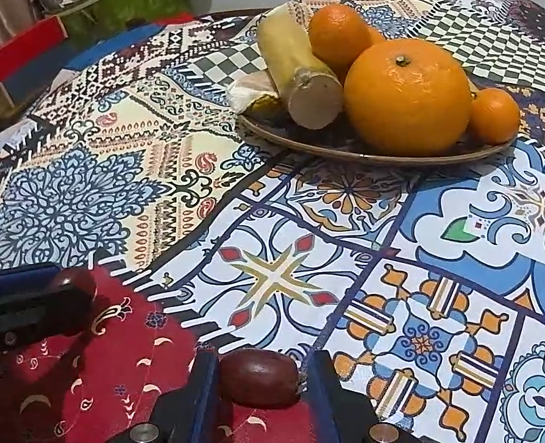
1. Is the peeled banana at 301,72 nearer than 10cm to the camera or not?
No.
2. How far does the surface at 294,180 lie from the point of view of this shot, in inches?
8.1in.
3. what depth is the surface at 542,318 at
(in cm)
12.0cm.
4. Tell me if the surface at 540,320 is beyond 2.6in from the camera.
Yes.
